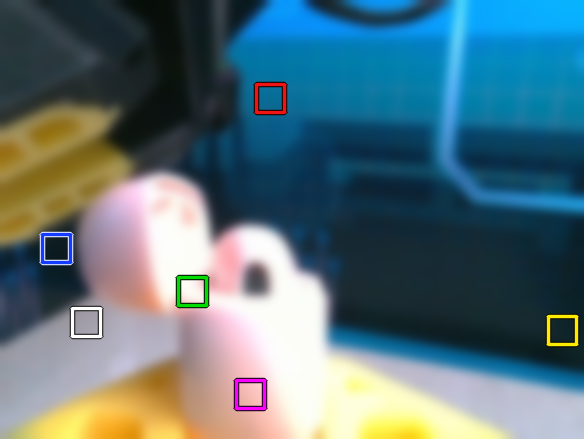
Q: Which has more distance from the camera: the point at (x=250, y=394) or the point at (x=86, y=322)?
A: The point at (x=86, y=322)
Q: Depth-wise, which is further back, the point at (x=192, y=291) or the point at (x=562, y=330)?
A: The point at (x=562, y=330)
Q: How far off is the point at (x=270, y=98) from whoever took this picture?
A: About 71 centimetres
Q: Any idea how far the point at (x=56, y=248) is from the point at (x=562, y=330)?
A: About 70 centimetres
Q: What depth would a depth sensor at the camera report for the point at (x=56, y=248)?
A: About 72 centimetres
